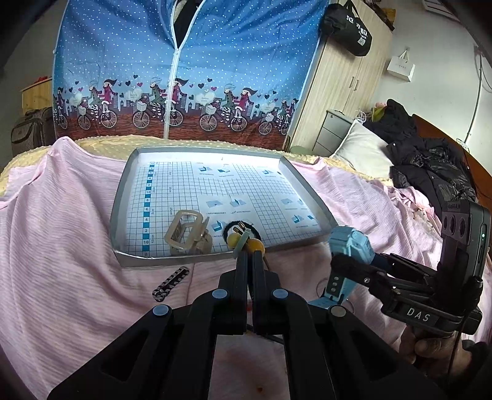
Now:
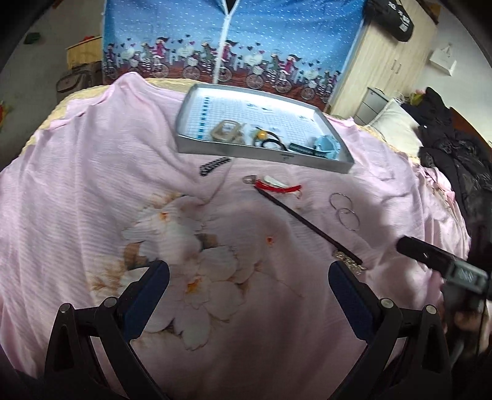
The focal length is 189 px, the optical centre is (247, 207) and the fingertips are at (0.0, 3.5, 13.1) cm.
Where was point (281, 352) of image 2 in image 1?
out of view
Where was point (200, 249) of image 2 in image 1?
out of view
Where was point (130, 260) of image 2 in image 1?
out of view
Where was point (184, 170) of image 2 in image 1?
[134, 301]
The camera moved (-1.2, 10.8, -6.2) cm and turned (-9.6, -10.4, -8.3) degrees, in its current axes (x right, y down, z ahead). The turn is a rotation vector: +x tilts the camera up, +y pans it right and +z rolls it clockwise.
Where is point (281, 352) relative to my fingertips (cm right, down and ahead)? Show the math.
In image 1: out of view, so can't triangulate
Depth ≈ 12.4 cm
Right of the camera ≈ 2.9 cm
Down from the camera ≈ 12.4 cm
From the fingertips = (right, down, depth) − fingertips = (2.9, 12.4, 12.4) − (0.0, 3.5, 13.1) = (2.9, 8.9, -0.7) cm
Between the fingers? no
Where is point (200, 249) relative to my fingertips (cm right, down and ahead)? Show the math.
In image 1: out of view, so can't triangulate
Depth ≈ 14.8 cm
Right of the camera ≈ -3.8 cm
Down from the camera ≈ 3.4 cm
From the fingertips = (right, down, depth) − fingertips = (-3.8, 3.4, 14.8) − (0.0, 3.5, 13.1) = (-3.8, -0.1, 1.7) cm
Between the fingers? no
